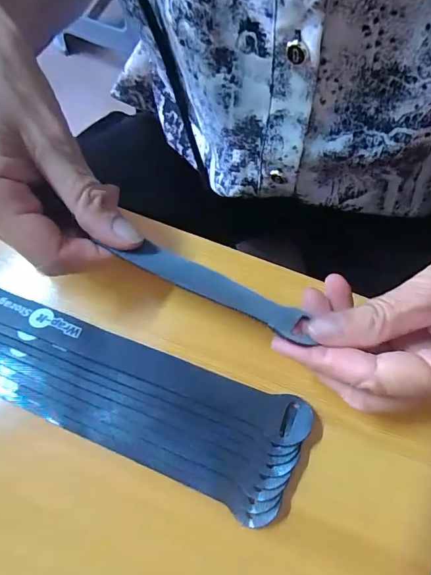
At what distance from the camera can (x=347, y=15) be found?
0.193 m

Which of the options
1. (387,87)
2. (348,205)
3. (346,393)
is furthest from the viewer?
(348,205)

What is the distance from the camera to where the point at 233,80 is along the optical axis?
0.239 metres

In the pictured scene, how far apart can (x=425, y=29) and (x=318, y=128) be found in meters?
0.068

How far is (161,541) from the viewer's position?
20.5 centimetres

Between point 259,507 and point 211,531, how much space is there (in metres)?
0.038

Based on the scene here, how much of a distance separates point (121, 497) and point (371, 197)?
0.246m

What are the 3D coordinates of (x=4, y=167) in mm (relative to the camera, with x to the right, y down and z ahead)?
(-90, -50, 190)

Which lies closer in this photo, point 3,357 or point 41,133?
point 41,133

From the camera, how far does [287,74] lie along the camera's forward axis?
0.731 feet

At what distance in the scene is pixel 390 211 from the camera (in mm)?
295

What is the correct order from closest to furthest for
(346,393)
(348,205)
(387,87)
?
(346,393) < (387,87) < (348,205)

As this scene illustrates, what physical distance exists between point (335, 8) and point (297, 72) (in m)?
0.034

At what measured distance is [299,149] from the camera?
0.250 meters

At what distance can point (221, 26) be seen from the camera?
22.1 centimetres

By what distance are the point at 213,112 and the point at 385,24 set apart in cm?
10.5

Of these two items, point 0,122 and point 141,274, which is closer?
point 0,122

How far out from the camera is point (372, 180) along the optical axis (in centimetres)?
27.3

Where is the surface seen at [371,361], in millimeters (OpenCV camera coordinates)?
(66, 32, 166)

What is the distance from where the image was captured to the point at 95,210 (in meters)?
0.204

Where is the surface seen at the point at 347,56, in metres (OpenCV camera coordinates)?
(0.067, -0.114, 0.212)

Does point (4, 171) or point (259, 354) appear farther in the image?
point (259, 354)
